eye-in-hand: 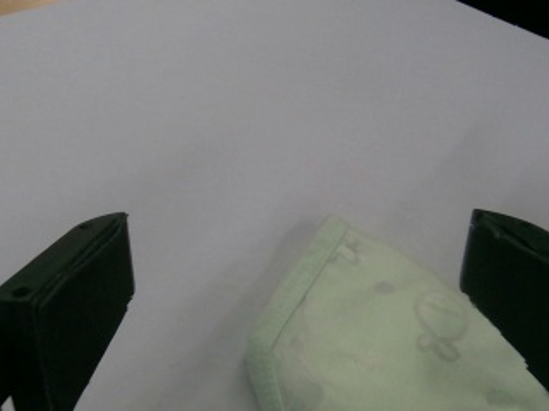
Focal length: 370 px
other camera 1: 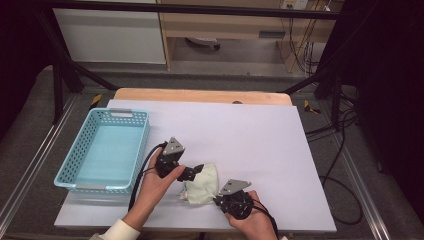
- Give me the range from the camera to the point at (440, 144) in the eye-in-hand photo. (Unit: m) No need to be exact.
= 0.26
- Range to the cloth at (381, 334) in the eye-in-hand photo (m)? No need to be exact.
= 0.17
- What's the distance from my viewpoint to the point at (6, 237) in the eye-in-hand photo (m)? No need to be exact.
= 0.17
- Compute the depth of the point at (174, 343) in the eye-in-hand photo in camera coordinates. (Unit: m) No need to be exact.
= 0.15
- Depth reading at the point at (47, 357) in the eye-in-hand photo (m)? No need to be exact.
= 0.06
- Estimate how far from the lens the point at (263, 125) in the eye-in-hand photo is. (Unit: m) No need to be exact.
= 0.25
